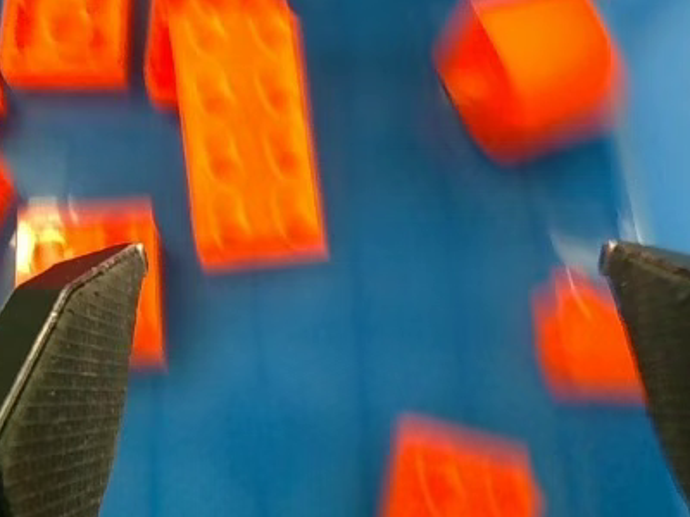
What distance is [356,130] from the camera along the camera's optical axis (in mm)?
191

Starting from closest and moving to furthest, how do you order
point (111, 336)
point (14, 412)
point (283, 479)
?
point (14, 412) → point (111, 336) → point (283, 479)

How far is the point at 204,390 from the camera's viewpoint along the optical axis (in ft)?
0.542

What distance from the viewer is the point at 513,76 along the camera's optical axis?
0.174 meters

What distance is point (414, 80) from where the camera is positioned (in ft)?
0.654

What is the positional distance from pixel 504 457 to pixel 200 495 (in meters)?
0.072

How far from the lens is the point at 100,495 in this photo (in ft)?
0.266

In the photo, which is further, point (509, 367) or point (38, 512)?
point (509, 367)

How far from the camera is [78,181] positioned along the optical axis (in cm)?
17.1

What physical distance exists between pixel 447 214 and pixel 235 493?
0.091 metres

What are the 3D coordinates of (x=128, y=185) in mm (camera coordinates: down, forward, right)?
(-19, 174, -57)

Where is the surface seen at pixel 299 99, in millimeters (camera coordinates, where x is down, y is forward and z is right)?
(-41, 173, -12)

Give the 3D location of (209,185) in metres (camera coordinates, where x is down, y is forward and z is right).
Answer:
(-0.018, 0.163, -0.033)

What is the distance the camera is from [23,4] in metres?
0.171

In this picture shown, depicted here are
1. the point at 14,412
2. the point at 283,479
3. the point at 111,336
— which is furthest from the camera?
the point at 283,479

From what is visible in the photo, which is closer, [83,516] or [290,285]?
[83,516]

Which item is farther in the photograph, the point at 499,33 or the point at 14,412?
the point at 499,33

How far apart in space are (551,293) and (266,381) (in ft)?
0.260

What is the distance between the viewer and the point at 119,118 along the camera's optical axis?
7.01 inches

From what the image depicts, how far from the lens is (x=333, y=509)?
0.536ft

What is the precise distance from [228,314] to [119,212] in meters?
0.037

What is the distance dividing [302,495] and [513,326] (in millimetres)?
69
